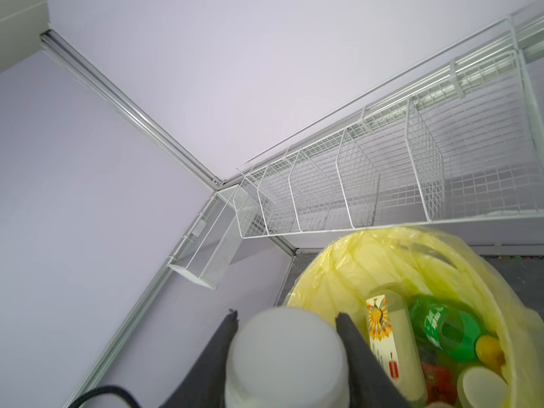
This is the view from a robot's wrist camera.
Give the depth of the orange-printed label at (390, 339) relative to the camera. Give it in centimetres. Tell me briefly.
Depth: 33.7 cm.
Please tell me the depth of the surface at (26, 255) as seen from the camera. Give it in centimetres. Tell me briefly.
The camera is 54.0 cm from the surface at (26, 255).
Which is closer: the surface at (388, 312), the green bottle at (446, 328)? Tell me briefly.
The green bottle at (446, 328) is closest.
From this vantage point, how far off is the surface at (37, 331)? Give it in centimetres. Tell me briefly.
Estimated at 53.6 cm.
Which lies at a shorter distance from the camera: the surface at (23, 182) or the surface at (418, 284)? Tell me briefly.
The closer one is the surface at (418, 284).
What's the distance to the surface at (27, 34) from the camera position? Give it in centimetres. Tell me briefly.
About 51.6 cm.
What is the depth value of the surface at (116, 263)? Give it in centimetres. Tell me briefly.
63.4 cm, roughly.
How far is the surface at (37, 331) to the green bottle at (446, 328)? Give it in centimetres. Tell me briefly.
Just about 78.6 cm.
